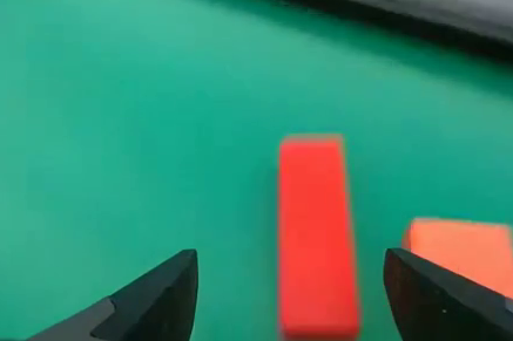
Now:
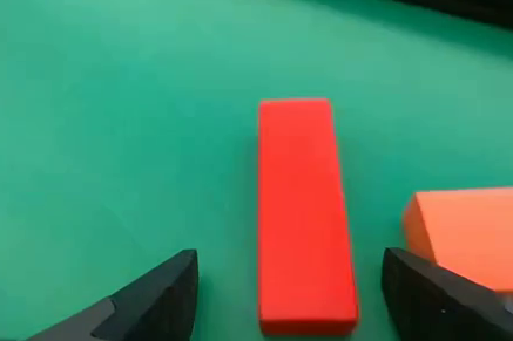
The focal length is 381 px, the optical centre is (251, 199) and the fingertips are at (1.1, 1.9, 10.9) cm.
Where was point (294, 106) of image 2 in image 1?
[310, 142]
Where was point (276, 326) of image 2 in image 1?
[293, 334]
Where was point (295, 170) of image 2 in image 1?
[310, 201]
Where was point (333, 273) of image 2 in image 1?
[341, 290]
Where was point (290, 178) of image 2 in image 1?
[306, 208]
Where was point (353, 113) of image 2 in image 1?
[363, 145]
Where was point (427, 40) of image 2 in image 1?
[435, 78]
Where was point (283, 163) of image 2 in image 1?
[300, 194]
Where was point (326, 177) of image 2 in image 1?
[337, 207]
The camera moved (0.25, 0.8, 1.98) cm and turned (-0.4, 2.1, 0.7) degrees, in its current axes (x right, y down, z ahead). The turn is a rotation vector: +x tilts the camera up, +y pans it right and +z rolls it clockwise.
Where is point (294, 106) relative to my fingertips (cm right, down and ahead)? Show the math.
In image 1: (310, 142)
Lens distortion: small
Without the rotation = (310, 142) rotated by (0.4, -2.1, -0.7) degrees = (295, 139)
Disparity in y = 139 - 106 = 33 px
Pixels from centre = 139 - 199 = -60 px
Depth = (focal length * move down - pixels from centre * move ahead) / disparity = (381 * 0.8 - (-60) * 1.98) / 33 = (304.8 - (-118.8)) / 33 = 423.6 / 33 = 12.8 cm
Right of the camera = (x - centre x) * depth / focal length = (294 - 251) * 12.8 / 381 = 1.4 cm
Down from the camera = (y - centre y) * depth / focal length = (106 - 199) * 12.8 / 381 = -3.1 cm
Offset = (right, down, depth) - fingertips = (1.4, -3.1, 12.8) - (1.1, 1.9, 10.9) = (0.3, -5.0, 1.9) cm
Between the fingers? no
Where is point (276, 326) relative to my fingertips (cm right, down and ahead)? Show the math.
In image 1: (293, 334)
Lens distortion: small
Without the rotation = (293, 334) rotated by (0.4, -2.1, -0.7) degrees = (280, 330)
Disparity in x = 280 - 276 = 4 px, too small to triangulate
Depth: about 9.7 cm
Right of the camera = (x - centre x) * depth / focal length = (276 - 251) * 9.7 / 381 = 0.6 cm
Down from the camera = (y - centre y) * depth / focal length = (326 - 199) * 9.7 / 381 = 3.2 cm
Offset = (right, down, depth) - fingertips = (0.6, 3.2, 9.7) - (1.1, 1.9, 10.9) = (-0.5, 1.3, -1.2) cm
Between the fingers? yes
